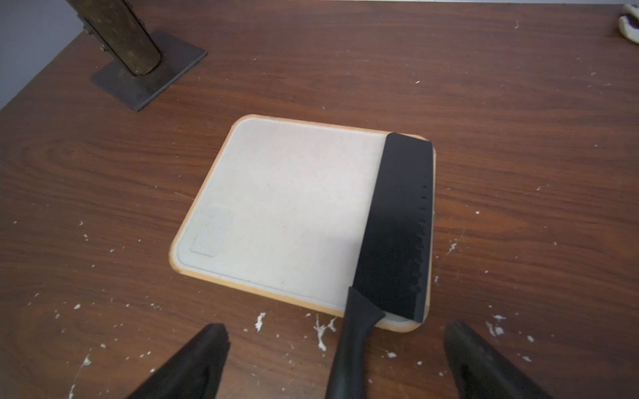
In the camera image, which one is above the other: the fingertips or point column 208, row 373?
the fingertips
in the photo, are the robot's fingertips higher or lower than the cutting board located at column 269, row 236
lower
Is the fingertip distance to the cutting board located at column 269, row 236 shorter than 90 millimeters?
no
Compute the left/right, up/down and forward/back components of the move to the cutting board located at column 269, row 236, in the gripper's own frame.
62 millimeters left, 51 millimeters down, 134 millimeters forward
